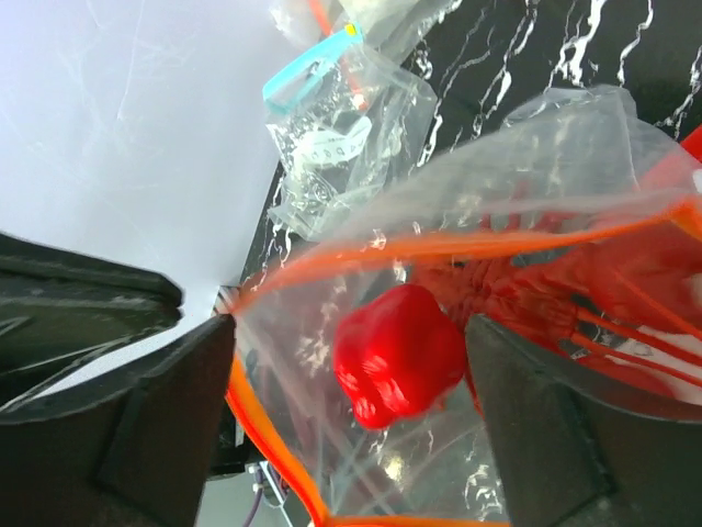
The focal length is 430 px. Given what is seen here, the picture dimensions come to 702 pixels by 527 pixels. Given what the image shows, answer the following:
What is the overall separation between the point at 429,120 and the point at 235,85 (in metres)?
0.340

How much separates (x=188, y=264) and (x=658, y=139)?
64.7cm

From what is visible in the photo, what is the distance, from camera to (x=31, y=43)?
1.597 feet

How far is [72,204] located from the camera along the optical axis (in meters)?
0.581

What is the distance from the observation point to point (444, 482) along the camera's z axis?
35.9 cm

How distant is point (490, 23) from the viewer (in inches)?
15.03

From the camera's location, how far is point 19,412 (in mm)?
71

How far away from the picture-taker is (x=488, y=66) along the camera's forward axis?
14.88 inches

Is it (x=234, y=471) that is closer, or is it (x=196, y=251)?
(x=234, y=471)

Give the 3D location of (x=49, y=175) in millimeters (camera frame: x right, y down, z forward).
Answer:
(-397, -121, 552)

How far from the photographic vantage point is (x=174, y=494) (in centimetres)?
9.9

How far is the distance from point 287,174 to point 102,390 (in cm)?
47.6

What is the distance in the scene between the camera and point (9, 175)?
52.9cm

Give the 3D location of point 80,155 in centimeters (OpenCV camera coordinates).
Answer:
(-36.2, -14.9, 56.0)

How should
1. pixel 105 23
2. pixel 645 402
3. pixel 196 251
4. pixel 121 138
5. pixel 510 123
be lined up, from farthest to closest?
1. pixel 196 251
2. pixel 121 138
3. pixel 105 23
4. pixel 510 123
5. pixel 645 402

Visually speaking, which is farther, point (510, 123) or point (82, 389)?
point (510, 123)

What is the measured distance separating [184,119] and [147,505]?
61.5 centimetres

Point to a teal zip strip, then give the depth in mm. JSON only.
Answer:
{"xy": [312, 64], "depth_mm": 434}

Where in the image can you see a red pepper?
[395, 351]
